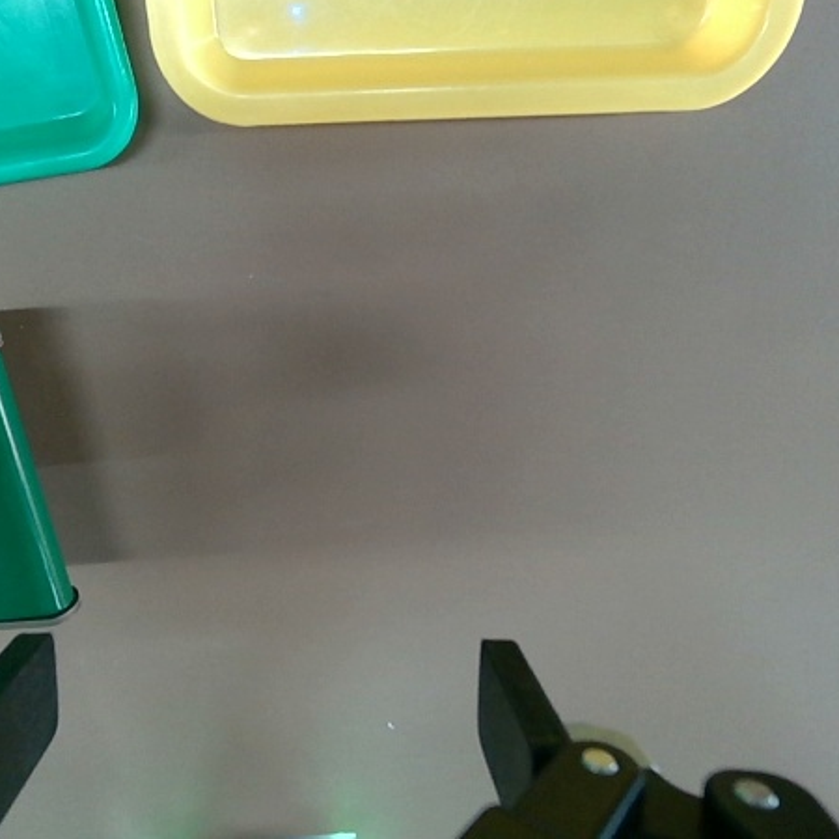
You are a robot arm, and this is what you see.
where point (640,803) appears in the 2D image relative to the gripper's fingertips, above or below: Below.
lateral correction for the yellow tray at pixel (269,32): Left.
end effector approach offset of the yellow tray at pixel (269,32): 6.8 inches.
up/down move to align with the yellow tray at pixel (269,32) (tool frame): 7.8 inches up.
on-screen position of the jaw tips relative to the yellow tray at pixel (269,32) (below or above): Below.
